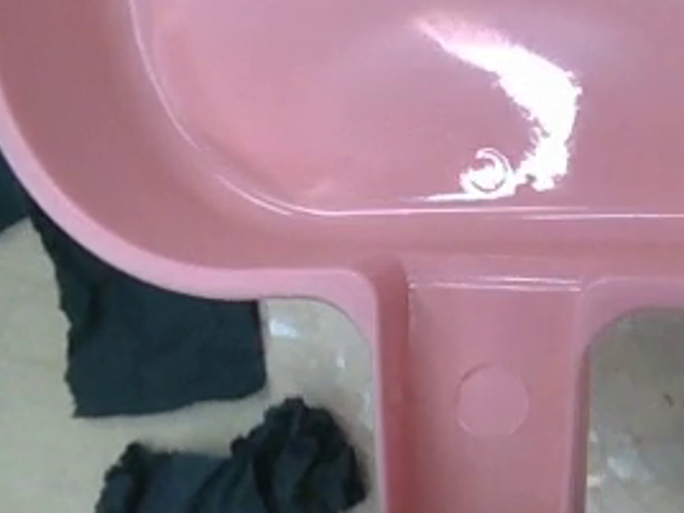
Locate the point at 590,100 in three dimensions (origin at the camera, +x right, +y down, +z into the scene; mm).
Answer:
(36, -22, 159)

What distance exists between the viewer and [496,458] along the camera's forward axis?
0.130 m

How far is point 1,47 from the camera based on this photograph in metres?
0.154

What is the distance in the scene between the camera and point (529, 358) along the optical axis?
0.428 ft

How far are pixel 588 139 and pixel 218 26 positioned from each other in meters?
0.058

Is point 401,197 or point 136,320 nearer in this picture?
point 401,197

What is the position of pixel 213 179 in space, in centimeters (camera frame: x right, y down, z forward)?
(-1.9, -1.1, 17.4)

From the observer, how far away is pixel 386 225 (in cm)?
16.9

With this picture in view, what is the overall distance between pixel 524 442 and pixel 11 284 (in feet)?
0.666

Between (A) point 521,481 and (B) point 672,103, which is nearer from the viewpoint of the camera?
(A) point 521,481

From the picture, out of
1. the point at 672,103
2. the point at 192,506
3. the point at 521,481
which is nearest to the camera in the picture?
the point at 521,481

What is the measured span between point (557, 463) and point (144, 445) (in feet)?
0.577

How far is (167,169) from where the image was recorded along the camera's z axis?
0.562 ft

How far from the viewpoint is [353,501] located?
0.257m

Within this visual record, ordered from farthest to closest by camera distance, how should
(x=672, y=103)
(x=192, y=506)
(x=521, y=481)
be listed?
(x=192, y=506)
(x=672, y=103)
(x=521, y=481)

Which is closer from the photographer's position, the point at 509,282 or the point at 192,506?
the point at 509,282

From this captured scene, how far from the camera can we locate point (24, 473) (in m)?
0.301

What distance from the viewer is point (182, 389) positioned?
0.277 meters

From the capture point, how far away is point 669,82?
15.4 cm

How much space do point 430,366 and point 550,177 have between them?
0.042m

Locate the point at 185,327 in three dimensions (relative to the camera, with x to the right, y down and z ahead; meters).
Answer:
(-0.037, 0.018, 0.276)

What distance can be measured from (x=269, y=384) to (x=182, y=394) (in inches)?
0.87
